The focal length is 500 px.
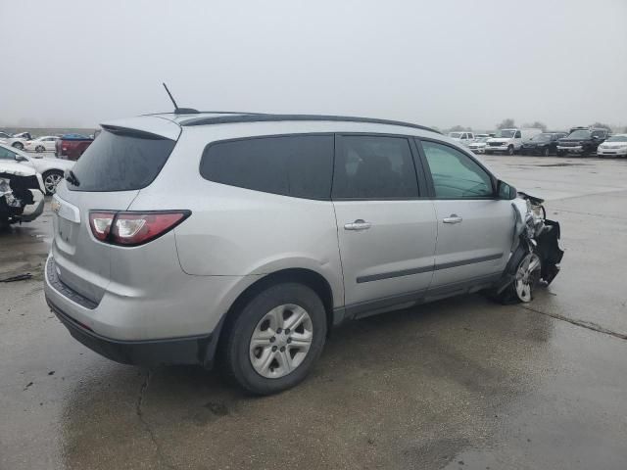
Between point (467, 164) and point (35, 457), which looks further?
point (467, 164)

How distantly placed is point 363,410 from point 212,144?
1816 millimetres

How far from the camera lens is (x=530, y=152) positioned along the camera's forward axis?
36656mm

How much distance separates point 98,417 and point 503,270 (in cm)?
349

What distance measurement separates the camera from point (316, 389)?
323 cm

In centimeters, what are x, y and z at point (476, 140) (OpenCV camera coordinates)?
(1370, -794, 4188)

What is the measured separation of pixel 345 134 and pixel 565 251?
16.2 feet

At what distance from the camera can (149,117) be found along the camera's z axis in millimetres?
3303

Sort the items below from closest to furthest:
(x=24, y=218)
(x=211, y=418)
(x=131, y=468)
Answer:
(x=131, y=468), (x=211, y=418), (x=24, y=218)

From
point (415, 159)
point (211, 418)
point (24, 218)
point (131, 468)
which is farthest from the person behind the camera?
point (24, 218)

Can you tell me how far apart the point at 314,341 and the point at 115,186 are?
1547 millimetres

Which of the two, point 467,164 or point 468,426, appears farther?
point 467,164

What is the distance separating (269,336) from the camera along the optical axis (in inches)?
119

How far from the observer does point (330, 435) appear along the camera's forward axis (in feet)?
9.02

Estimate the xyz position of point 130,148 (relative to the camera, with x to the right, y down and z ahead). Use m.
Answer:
(-1.08, -0.51, 2.94)

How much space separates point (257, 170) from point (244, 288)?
714mm

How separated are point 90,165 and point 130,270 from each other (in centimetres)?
97

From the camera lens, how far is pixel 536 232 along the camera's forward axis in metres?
4.86

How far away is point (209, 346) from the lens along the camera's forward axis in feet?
9.24

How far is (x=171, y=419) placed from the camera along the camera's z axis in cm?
287

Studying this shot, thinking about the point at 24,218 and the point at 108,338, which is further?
the point at 24,218

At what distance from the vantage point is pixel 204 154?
284 cm

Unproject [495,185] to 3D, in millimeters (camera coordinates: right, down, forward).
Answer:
(1585, -431, 4348)
